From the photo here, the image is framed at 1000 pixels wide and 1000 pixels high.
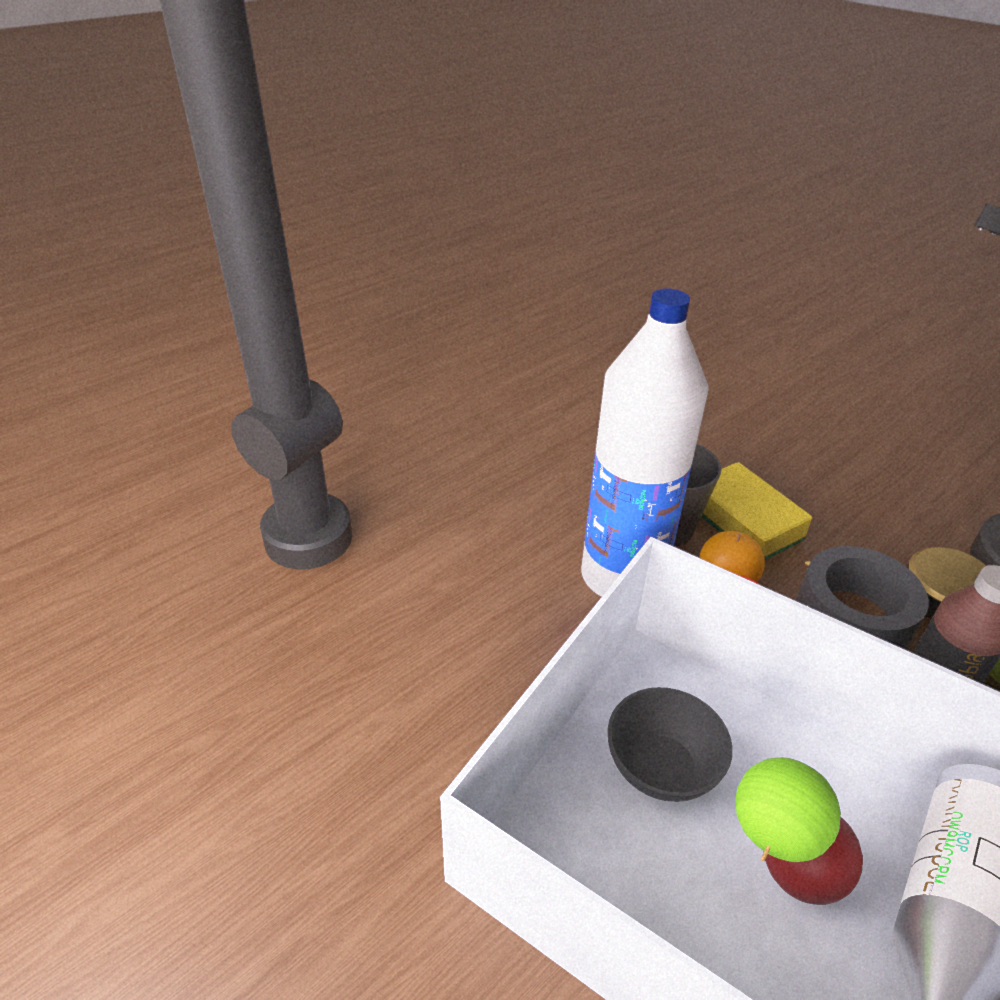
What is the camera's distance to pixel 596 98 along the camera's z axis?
225.6 centimetres

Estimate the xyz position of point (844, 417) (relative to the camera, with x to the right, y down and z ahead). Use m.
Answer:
(0.459, -0.110, 1.062)

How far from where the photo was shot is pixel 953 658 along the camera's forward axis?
66.0 cm

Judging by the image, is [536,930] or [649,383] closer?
[536,930]

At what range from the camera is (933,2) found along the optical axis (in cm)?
337.7

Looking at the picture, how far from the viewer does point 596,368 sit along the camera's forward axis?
3.754 ft

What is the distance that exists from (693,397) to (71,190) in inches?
60.03

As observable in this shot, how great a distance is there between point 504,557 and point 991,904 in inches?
19.63

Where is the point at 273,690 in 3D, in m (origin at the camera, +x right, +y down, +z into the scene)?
(-0.203, 0.170, 0.713)

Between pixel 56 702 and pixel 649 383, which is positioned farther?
pixel 56 702

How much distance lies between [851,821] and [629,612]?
0.240 meters

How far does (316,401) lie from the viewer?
29.53 inches

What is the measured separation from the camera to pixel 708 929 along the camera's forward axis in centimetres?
56.4

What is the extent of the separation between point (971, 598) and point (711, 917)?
32.4 cm

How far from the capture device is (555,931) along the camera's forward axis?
1.705 feet

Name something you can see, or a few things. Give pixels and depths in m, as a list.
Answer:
- bottle [644, 442]: 0.673 m
- bowl [669, 744]: 0.672 m

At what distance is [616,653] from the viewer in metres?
0.745

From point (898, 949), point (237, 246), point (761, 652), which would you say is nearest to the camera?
point (898, 949)
